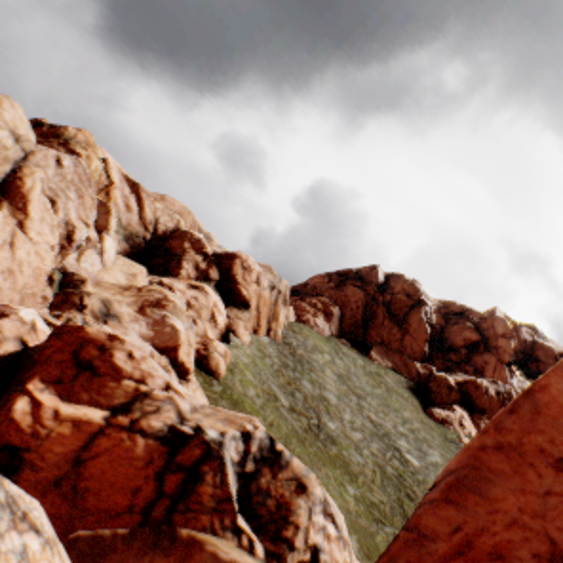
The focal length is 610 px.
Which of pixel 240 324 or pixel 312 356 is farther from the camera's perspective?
pixel 312 356

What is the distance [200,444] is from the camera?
17313 millimetres

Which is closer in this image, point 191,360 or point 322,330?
point 191,360

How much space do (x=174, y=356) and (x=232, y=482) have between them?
53.4 ft

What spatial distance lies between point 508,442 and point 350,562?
6.16 metres

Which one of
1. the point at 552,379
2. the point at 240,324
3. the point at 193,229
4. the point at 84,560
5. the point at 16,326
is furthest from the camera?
the point at 193,229

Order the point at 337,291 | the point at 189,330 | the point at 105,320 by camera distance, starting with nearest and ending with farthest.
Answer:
the point at 105,320 → the point at 189,330 → the point at 337,291

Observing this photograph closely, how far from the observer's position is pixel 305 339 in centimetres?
5751

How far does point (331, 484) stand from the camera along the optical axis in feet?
120

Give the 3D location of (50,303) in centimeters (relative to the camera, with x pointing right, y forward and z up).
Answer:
(-1036, 3095, -98)

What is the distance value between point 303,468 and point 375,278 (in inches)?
2181

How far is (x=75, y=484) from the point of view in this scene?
16.1 metres

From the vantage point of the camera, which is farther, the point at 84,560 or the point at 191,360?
the point at 191,360

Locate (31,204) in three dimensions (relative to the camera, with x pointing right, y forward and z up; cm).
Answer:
(-981, 2697, 317)

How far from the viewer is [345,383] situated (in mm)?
53464

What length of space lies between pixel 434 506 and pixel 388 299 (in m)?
53.9

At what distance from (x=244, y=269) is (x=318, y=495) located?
32334mm

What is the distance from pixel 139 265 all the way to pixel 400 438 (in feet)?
79.0

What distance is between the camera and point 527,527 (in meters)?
16.3

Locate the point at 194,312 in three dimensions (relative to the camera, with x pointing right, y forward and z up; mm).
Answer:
(-5280, 41904, -2043)

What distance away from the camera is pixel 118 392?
1832 centimetres

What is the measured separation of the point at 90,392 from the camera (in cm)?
1817

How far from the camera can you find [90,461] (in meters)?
16.4
